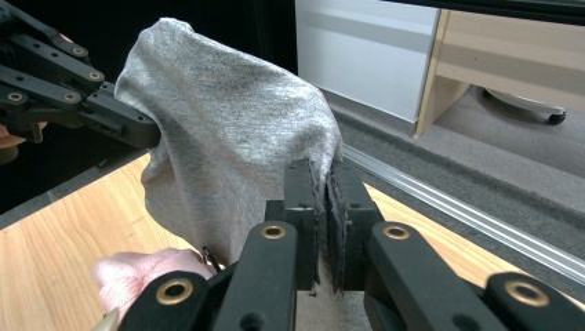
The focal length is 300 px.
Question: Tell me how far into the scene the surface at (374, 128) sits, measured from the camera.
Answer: 1.53 metres.

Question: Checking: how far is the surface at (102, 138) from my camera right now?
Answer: It's 1.39 metres away.

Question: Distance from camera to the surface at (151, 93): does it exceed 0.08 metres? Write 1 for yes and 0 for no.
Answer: 1

